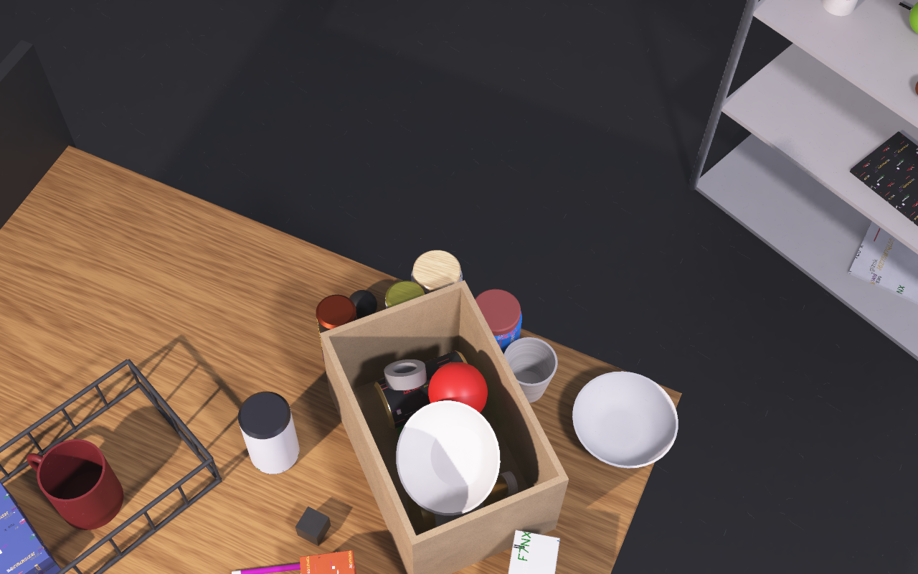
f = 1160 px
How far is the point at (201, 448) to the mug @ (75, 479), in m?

About 0.19 m

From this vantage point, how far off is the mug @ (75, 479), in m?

About 1.52 m

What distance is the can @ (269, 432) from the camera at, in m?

About 1.44 m

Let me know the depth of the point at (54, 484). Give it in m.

About 1.48 m

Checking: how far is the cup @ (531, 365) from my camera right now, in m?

About 1.61 m

